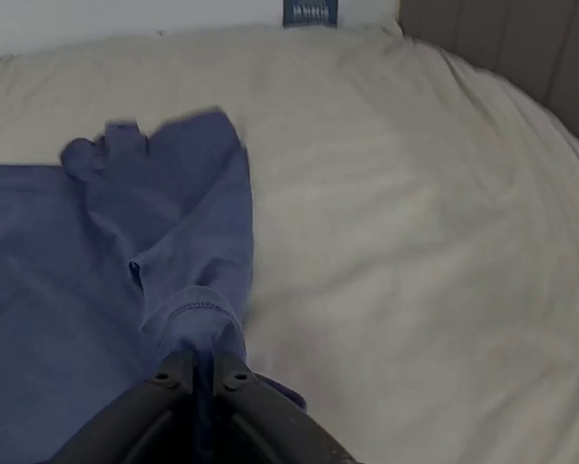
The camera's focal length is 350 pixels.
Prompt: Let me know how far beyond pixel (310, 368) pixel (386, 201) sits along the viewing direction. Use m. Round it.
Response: About 0.12 m further away.

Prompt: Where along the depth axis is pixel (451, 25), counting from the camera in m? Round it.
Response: Around 0.69 m.

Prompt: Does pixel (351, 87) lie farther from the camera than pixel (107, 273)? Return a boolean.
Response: true

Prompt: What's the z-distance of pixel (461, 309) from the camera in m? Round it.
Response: 0.27 m or so.

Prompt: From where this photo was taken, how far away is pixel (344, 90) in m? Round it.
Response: Close to 0.53 m.

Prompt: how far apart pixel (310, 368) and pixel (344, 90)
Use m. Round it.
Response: About 0.44 m, straight-line.

